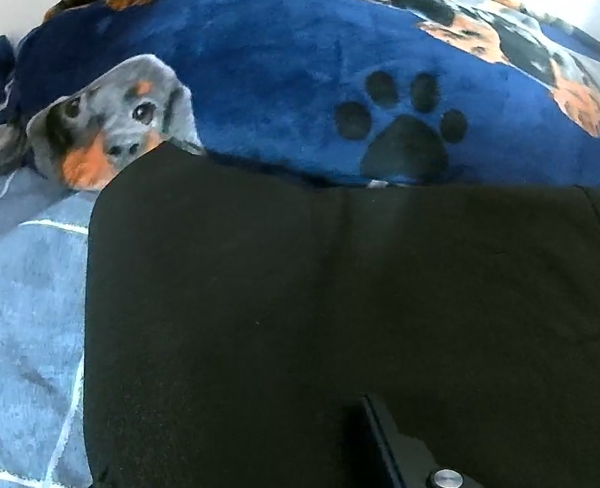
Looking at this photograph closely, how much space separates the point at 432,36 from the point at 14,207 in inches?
10.67

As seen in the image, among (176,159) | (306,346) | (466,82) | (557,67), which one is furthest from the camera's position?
(557,67)

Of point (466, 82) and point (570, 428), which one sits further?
point (466, 82)

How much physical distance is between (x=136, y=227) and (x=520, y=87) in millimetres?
234

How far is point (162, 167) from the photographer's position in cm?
17.5

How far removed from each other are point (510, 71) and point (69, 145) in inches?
10.75

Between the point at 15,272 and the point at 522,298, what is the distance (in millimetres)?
232

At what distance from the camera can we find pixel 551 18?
298 millimetres

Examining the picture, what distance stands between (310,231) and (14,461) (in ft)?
0.478

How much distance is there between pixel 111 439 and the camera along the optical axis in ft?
0.266

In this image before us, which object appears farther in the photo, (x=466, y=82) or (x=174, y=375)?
(x=466, y=82)

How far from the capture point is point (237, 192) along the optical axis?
0.172 meters

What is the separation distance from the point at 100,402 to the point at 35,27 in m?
0.385

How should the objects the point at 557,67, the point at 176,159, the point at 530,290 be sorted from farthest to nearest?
the point at 557,67 → the point at 176,159 → the point at 530,290

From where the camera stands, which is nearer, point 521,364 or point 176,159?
point 521,364

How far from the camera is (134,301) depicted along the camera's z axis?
0.117 metres

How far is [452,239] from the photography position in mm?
173

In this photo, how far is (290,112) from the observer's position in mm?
193

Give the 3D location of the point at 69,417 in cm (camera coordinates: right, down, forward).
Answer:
(-8.0, 5.8, 11.1)

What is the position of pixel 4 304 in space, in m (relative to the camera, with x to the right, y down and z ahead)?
(-0.130, 0.022, 0.138)

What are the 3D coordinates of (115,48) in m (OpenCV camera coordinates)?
(-0.115, -0.131, 0.215)

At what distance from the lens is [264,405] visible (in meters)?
0.104

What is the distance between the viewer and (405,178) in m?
0.211
